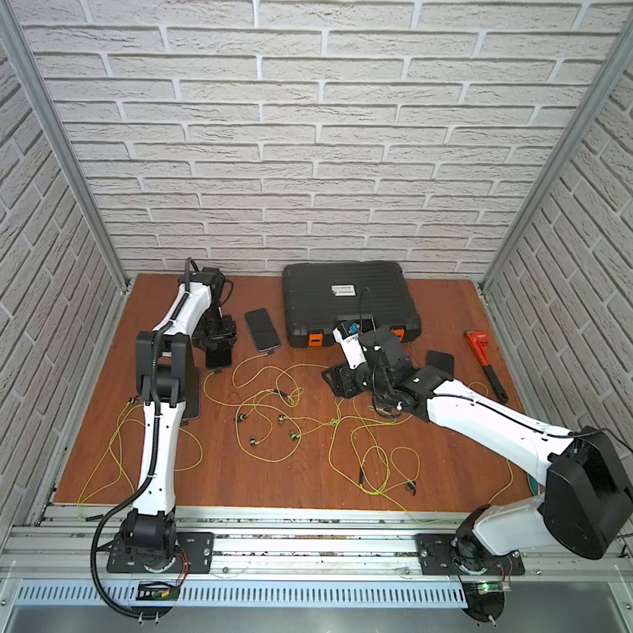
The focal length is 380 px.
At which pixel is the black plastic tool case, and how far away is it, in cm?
(378, 294), 111.0 cm
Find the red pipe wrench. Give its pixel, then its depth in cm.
(478, 339), 107.7 cm
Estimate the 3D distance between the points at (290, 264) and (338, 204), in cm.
25.1
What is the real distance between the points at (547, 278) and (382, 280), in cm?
42.3
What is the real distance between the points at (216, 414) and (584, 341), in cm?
87.2
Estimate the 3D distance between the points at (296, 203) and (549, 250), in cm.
67.0
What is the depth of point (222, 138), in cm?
91.5
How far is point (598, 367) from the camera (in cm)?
82.4
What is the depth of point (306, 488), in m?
0.840
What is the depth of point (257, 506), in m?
0.818
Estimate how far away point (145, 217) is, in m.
1.086
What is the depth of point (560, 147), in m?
0.907
